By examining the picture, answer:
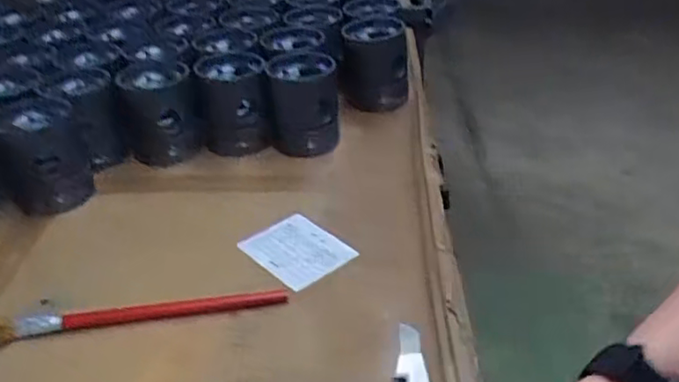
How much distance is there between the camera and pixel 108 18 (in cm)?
114.3

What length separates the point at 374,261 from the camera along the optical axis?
0.714 metres

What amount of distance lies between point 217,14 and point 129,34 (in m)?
0.161

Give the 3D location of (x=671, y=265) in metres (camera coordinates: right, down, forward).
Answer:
(0.955, 0.214, 1.909)

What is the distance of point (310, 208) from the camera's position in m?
0.822

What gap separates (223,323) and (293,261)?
12.0 cm

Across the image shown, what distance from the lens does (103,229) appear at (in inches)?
29.89

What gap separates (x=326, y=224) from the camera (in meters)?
0.784

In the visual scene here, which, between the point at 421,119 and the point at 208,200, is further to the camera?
the point at 421,119

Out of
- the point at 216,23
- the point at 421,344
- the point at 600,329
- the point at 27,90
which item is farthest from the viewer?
the point at 600,329

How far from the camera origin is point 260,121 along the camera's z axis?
0.905 m

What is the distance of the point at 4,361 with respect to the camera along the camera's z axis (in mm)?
595

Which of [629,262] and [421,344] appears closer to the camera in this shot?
[421,344]

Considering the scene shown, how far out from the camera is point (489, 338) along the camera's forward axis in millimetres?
1688

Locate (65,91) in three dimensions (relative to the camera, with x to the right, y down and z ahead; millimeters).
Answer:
(-376, -137, 912)

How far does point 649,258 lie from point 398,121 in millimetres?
1236

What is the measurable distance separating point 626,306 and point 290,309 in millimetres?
1487

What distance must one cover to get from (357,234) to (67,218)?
32.6cm

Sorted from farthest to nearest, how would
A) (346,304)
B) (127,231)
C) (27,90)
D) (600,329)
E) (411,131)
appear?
(600,329) → (411,131) → (27,90) → (127,231) → (346,304)

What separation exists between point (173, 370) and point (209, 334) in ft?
0.156

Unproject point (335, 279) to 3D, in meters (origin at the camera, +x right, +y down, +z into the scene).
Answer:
(-0.004, 0.091, 0.684)

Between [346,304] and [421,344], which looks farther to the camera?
[346,304]

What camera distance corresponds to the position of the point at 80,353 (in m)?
0.598
